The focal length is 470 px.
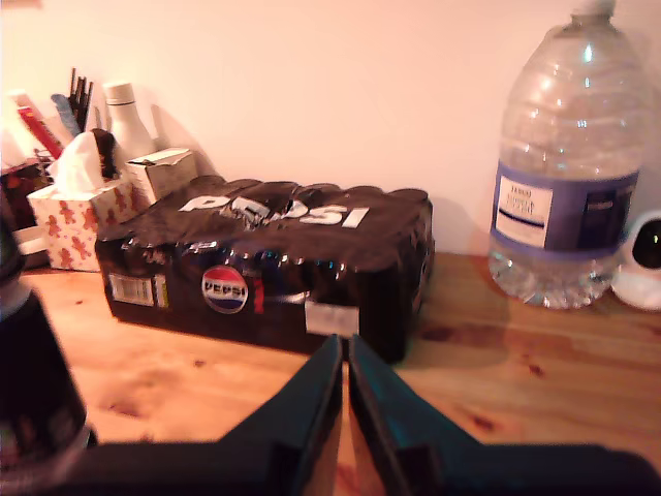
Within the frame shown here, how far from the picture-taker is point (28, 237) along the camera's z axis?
31.12 inches

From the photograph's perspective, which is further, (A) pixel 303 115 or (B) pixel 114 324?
(A) pixel 303 115

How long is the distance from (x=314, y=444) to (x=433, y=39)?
617 mm

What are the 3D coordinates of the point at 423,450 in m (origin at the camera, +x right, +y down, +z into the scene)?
(0.011, 0.026, 0.061)

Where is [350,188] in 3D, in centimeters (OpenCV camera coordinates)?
(1.9, -9.0, 68.0)

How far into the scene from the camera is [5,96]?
871 mm

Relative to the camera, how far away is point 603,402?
1.474 feet

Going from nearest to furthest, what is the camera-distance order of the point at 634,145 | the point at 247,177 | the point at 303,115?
the point at 634,145, the point at 303,115, the point at 247,177

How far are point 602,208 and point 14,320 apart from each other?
538 mm

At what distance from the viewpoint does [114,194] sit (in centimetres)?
72.4

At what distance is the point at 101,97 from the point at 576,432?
844mm

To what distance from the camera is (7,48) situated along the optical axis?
82.7 cm

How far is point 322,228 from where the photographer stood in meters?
0.558

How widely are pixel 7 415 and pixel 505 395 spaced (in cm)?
40.8

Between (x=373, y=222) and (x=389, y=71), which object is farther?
(x=389, y=71)

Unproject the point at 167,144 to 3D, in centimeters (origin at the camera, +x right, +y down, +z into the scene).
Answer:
(-29.5, -18.5, 81.4)

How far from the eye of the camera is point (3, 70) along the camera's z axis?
854mm

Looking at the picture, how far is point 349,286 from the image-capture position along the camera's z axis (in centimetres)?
47.5

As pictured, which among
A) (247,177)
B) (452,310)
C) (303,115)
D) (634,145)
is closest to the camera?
(634,145)

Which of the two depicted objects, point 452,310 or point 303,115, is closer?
point 452,310

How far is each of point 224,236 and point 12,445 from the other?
32.1 centimetres

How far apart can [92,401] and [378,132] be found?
493 mm

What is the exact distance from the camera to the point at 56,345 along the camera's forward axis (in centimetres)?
27.8
